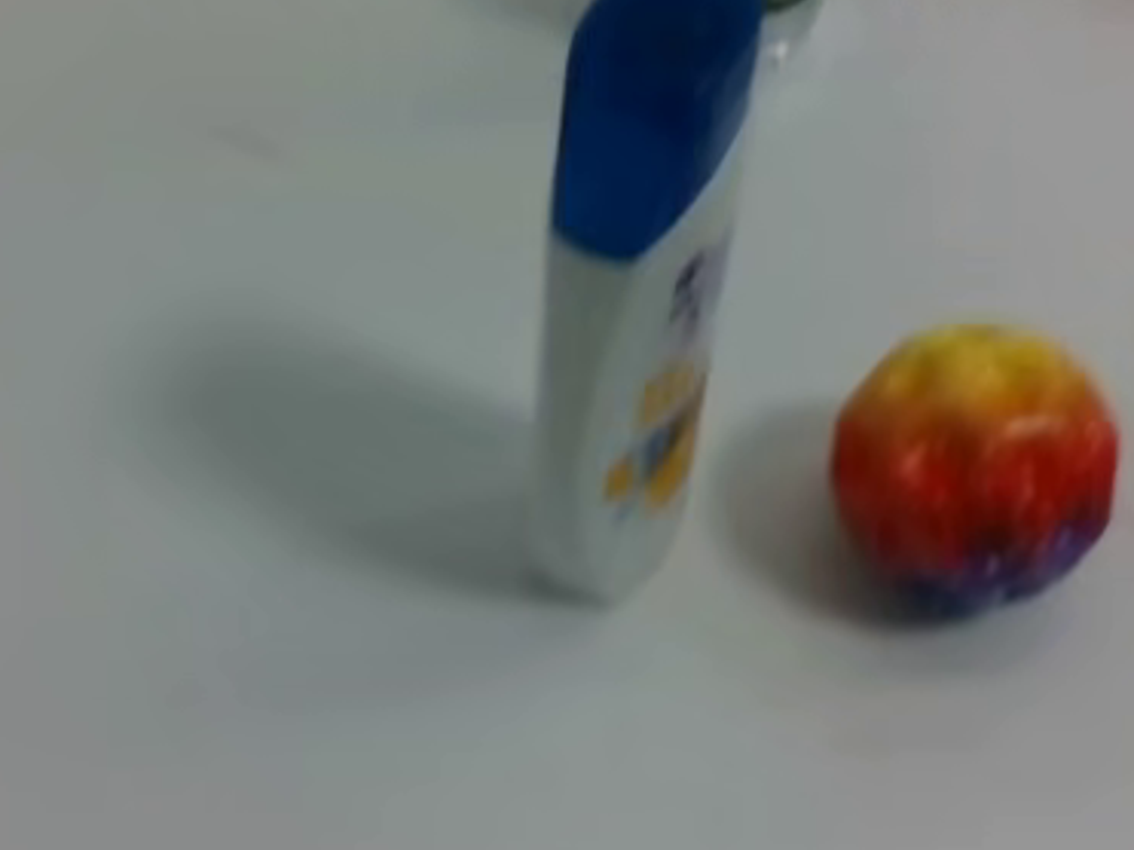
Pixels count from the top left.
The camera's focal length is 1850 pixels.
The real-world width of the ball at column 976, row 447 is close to 66 mm.
